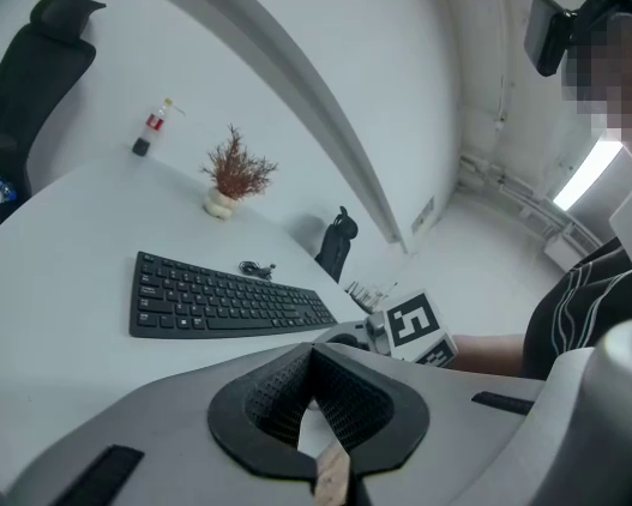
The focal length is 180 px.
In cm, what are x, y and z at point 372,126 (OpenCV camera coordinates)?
(35.4, -78.4, 97.2)

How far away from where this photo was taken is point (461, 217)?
270.8cm

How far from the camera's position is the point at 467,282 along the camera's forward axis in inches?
93.61

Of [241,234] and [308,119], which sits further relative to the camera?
[308,119]

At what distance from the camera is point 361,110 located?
2.827 ft

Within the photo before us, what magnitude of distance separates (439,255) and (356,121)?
274.2cm

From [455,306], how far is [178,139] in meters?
3.533

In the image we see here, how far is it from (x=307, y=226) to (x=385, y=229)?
4.159 feet

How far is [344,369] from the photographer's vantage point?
76 mm

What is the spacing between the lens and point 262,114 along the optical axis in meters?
0.733

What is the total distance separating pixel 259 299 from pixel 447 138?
250.4 cm

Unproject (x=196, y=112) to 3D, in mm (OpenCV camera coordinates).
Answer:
(-496, -599, 560)

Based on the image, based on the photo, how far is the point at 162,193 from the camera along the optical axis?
402 mm

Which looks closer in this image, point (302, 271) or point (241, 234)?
point (241, 234)

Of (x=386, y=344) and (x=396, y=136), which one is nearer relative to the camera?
(x=386, y=344)

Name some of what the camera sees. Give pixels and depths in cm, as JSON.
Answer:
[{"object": "keyboard", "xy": [226, 297], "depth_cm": 25.6}]

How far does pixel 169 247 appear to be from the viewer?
0.268 meters

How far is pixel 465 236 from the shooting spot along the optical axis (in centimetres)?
258.5
